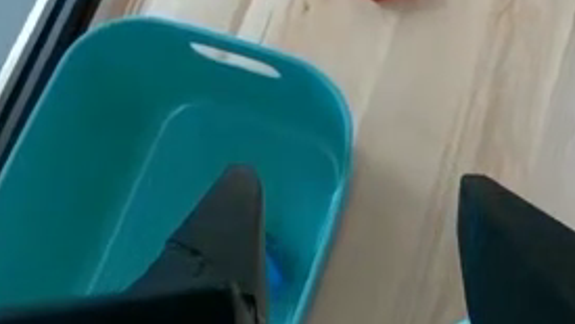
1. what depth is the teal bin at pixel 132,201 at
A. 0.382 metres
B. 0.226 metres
A. 0.382 metres
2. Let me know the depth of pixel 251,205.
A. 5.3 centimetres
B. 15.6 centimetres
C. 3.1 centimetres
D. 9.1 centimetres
D. 9.1 centimetres
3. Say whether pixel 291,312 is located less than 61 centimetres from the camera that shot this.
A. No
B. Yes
B. Yes
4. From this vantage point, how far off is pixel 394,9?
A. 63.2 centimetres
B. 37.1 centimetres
B. 37.1 centimetres
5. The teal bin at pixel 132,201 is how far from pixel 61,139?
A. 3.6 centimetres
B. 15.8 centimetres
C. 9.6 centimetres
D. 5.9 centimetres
D. 5.9 centimetres
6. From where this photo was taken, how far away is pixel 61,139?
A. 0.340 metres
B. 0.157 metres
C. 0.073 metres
A. 0.340 metres
